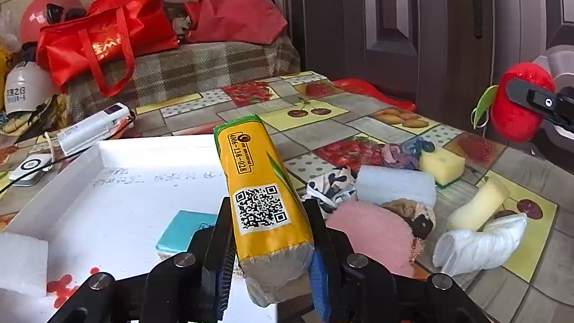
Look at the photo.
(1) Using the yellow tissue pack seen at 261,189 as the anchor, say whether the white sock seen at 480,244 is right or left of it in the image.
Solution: Right.
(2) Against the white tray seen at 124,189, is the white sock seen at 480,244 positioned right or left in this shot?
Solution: Right.
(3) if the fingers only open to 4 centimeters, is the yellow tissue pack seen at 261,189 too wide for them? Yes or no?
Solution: No.
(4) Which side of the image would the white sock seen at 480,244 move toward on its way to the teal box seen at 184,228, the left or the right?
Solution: Left.
